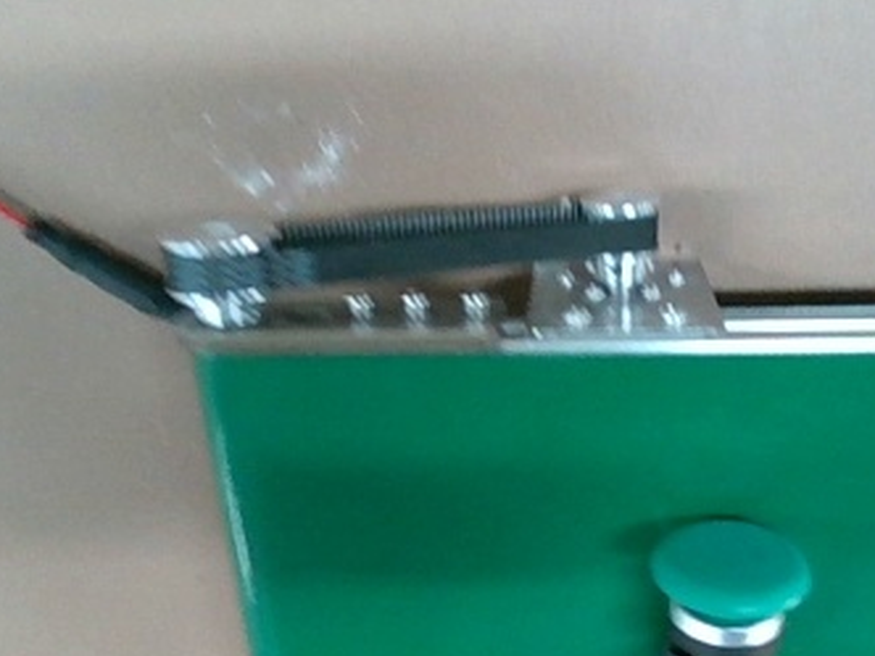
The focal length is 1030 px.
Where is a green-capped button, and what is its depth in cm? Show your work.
Position in the image: (728, 570)
Edges: (652, 571), (810, 571)
Apparent size = 810 - 652 = 158 px
Physical size ≈ 4.1 cm
Depth = focal length · physical size / apparent size = 1030 · 4.1 / 158 = 26.7 cm
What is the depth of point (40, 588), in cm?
36.8
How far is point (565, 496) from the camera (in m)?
0.27
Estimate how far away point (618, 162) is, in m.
0.30
